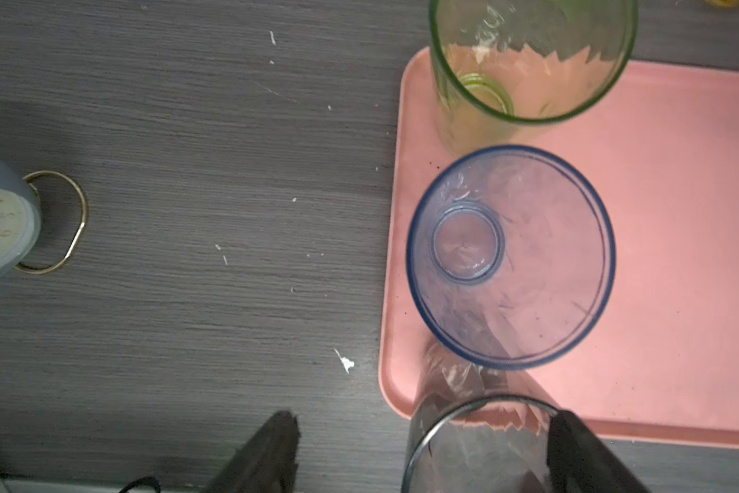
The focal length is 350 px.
fingertip-to-tray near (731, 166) distance: 33.3 centimetres.
the gold handle offset from gripper (L/R): Left: 29.8 centimetres.
